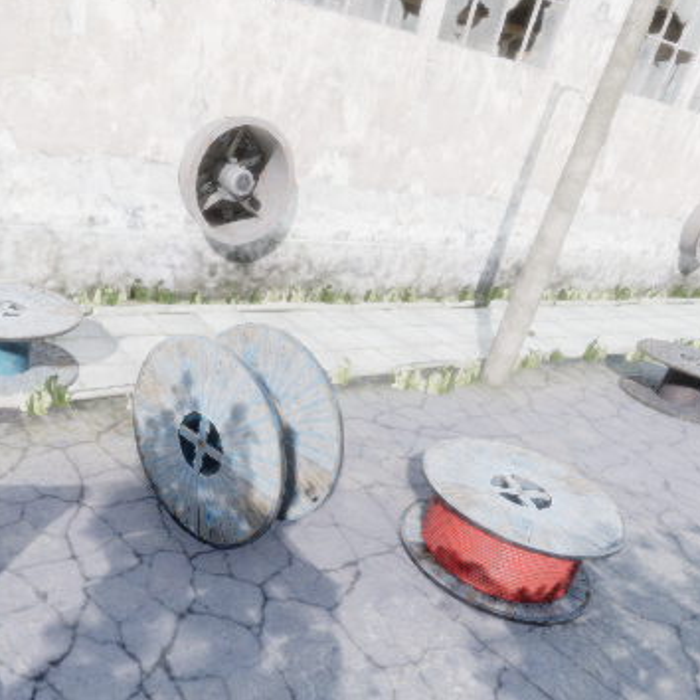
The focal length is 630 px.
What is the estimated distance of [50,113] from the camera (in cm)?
989

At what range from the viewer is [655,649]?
21.3 ft

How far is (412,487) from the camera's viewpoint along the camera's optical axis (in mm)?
8162

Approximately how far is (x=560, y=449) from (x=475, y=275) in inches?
331

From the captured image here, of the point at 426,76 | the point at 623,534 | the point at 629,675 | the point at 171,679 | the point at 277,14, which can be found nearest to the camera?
the point at 171,679

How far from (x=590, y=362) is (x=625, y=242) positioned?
26.3 ft

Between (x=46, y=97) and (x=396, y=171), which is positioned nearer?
(x=46, y=97)

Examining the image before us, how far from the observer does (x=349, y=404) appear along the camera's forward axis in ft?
32.9

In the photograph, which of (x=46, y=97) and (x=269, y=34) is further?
(x=269, y=34)

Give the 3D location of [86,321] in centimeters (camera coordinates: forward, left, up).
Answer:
(1053, 461, 50)

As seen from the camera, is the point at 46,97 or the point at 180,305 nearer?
the point at 46,97

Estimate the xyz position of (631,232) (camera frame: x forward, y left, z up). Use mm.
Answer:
(21720, -8257, 3350)

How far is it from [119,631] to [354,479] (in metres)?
3.83

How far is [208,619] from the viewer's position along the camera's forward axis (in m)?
5.13

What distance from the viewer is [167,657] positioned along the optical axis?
4.64m

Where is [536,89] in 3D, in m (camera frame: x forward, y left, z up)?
(16.52, -4.07, 5.83)

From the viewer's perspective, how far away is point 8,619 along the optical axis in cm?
450

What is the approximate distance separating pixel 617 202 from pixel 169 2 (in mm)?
14522

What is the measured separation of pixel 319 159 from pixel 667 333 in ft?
38.2

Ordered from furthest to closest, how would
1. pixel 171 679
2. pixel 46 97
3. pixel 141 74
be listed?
pixel 141 74 > pixel 46 97 > pixel 171 679

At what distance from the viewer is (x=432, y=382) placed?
37.0 feet

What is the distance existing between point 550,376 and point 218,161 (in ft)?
25.6

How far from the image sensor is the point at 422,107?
1460 cm
